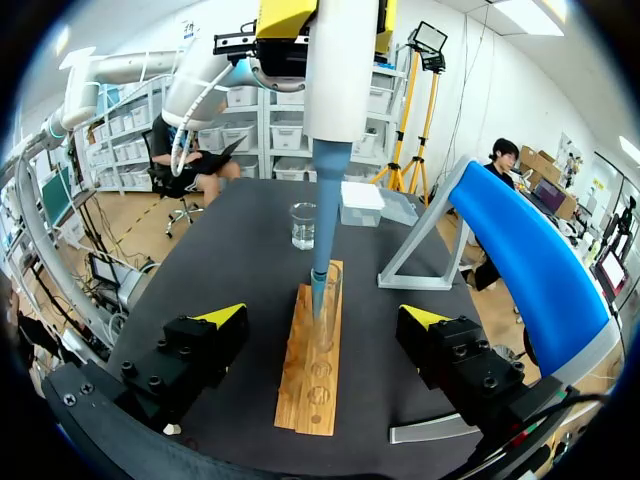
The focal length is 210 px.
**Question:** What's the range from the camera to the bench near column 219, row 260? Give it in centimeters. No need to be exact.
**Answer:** 41cm.

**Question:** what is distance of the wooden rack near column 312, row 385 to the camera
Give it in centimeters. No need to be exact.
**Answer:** 17cm.

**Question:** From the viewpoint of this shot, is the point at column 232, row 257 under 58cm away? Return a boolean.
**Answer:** True

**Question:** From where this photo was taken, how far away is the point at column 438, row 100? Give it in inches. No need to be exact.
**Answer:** 68in.

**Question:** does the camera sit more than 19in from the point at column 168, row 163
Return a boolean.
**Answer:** True

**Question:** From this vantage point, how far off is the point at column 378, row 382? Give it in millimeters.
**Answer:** 239mm.

